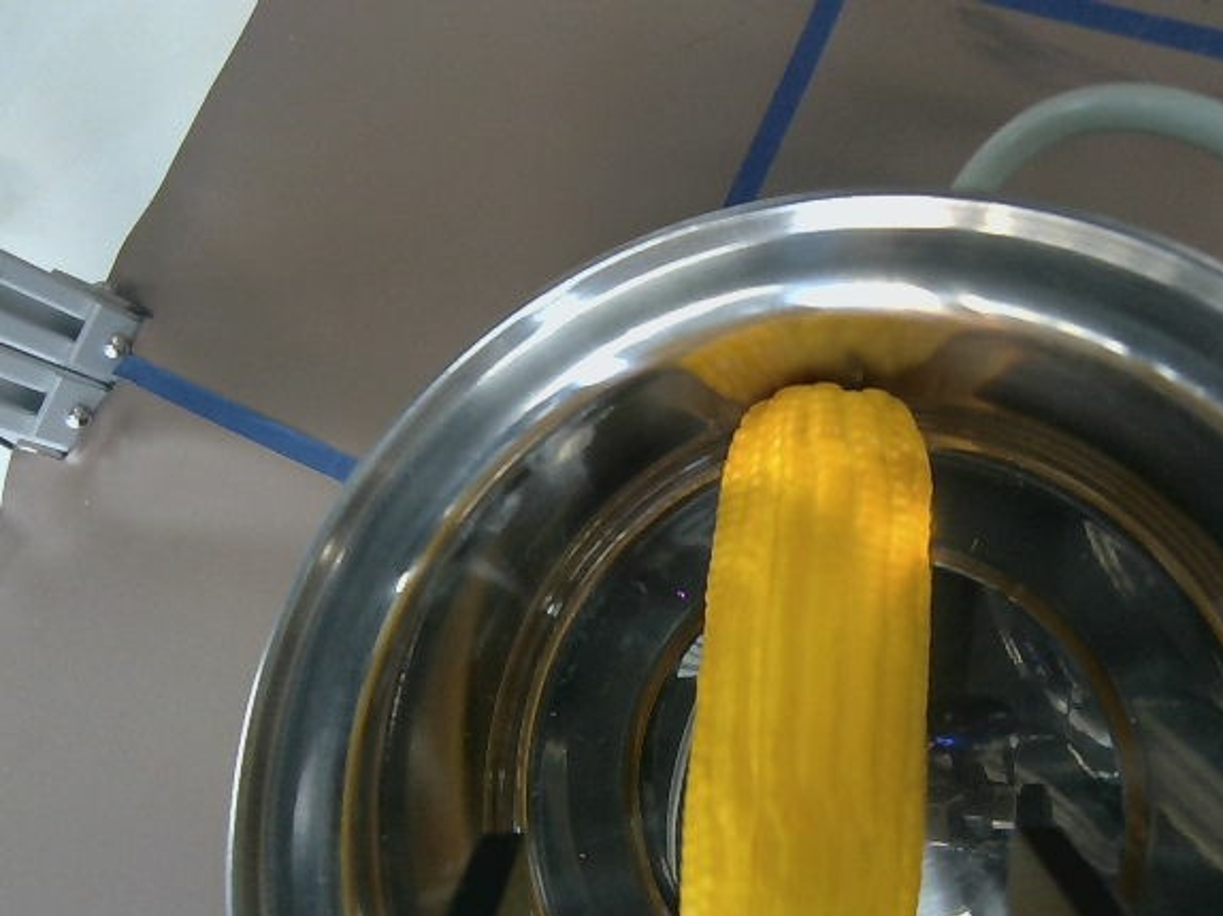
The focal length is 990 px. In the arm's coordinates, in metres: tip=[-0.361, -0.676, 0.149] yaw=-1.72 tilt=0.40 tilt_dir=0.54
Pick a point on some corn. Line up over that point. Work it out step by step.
Corn: pixel (806, 776)
Spot straight below the gripper: (789, 847)
Gap right in the picture ≈ 0.003 m
Gap up in the picture ≈ 0.013 m
Picture right, in the arm's axes = (cos(yaw), sin(yaw)) = (cos(-1.72), sin(-1.72)) = (-0.149, -0.989)
Picture up, in the arm's axes = (-sin(yaw), cos(yaw)) = (0.989, -0.149)
Move = gap right * picture right + gap up * picture up = 0.003 * (-0.149, -0.989) + 0.013 * (0.989, -0.149) = (0.012, -0.005) m
New position = tip + move = (-0.361, -0.676) + (0.012, -0.005) = (-0.349, -0.681) m
Length of the move = sqrt(0.012^2 + (-0.005)^2) = 0.013 m
Already lined up (within 0.02 m)? 0.013 < 0.02, so yes
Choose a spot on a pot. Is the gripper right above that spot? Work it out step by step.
Pot: pixel (1143, 424)
Spot straight below the gripper: (789, 847)
Gap right in the picture ≈ 0.071 m
Gap up in the picture ≈ 0.080 m
Picture right, in the arm's axes = (cos(yaw), sin(yaw)) = (cos(-1.72), sin(-1.72)) = (-0.149, -0.989)
Picture up, in the arm's axes = (-sin(yaw), cos(yaw)) = (0.989, -0.149)
Move = gap right * picture right + gap up * picture up = 0.071 * (-0.149, -0.989) + 0.080 * (0.989, -0.149) = (0.069, -0.082) m
New position = tip + move = (-0.361, -0.676) + (0.069, -0.082) = (-0.292, -0.758) m
Length of the move = sqrt(0.069^2 + (-0.082)^2) = 0.107 m
Lined up (within 0.02 m)? 0.107 >= 0.02, so no
